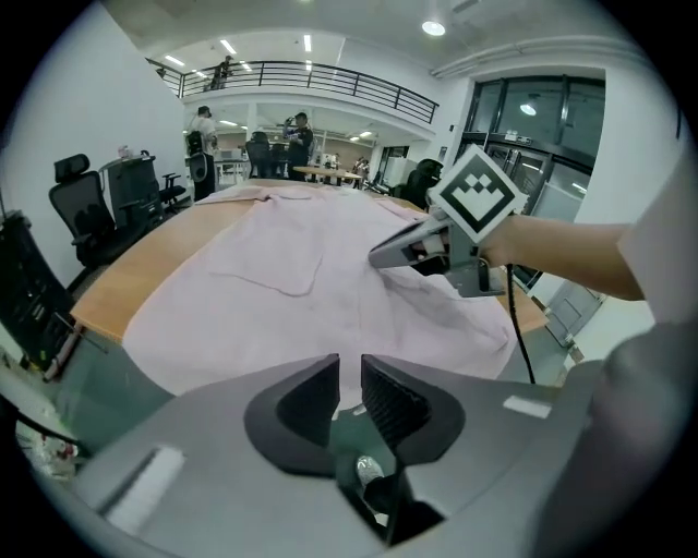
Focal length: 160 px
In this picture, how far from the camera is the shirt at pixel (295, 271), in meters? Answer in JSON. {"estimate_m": 0.221}
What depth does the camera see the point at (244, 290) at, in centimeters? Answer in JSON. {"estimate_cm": 17.8}
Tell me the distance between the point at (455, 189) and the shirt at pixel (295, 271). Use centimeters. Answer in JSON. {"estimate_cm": 20.8}
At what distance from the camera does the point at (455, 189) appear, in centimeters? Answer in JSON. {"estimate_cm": 12.0}
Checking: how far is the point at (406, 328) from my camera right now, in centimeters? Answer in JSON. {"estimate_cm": 18.4}
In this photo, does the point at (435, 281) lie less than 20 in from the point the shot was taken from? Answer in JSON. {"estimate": true}
